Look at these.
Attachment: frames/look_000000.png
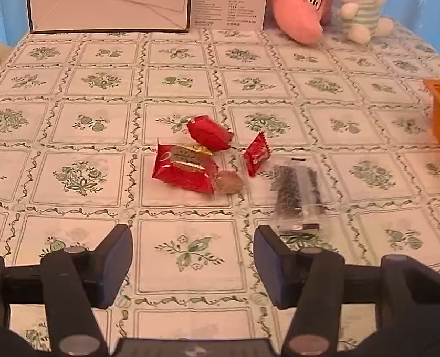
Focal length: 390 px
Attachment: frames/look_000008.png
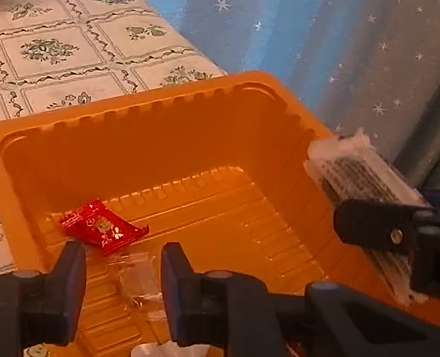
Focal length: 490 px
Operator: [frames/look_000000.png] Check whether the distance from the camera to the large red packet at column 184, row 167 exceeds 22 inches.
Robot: no
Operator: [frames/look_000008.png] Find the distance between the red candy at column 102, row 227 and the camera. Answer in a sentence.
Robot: The depth at the red candy at column 102, row 227 is 11.2 inches.
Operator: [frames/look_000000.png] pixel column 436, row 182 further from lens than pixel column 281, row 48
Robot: no
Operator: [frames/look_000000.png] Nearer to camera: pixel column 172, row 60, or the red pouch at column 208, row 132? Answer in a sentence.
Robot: Looking at pixel column 172, row 60 and the red pouch at column 208, row 132, what sits nearer the lens is the red pouch at column 208, row 132.
